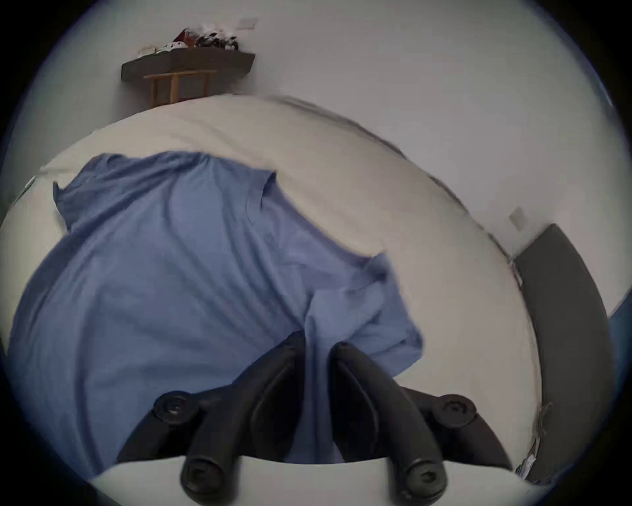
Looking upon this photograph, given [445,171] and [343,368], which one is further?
[445,171]

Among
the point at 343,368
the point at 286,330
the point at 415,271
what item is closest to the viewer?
the point at 343,368

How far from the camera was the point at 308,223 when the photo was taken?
0.232 m

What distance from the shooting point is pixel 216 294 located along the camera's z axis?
0.141 metres

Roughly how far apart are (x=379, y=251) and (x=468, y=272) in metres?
0.332

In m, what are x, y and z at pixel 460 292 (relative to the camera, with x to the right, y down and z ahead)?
(0.301, 0.080, 0.311)

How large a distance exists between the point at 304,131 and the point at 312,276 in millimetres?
492

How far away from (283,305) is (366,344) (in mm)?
87

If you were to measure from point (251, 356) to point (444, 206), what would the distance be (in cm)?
83.3

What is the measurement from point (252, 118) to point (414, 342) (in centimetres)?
62.3

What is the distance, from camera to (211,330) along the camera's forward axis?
12.7 cm

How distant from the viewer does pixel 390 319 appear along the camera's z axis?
0.186 meters

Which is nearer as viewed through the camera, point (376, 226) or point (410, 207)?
point (376, 226)

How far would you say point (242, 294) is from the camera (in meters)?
0.149

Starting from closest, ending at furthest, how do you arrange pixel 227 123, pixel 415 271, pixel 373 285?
1. pixel 373 285
2. pixel 415 271
3. pixel 227 123

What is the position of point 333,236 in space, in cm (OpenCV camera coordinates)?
(2.3, -2.3, 24.8)

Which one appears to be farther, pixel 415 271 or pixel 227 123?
pixel 227 123

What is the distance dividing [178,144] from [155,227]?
0.700ft

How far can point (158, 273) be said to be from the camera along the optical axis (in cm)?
13.1

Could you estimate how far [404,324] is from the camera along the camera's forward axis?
191mm

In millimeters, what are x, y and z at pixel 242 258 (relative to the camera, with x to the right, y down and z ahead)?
(-68, 5, 165)

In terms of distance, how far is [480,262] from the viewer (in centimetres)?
49.6

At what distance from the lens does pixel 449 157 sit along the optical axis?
30.37 inches
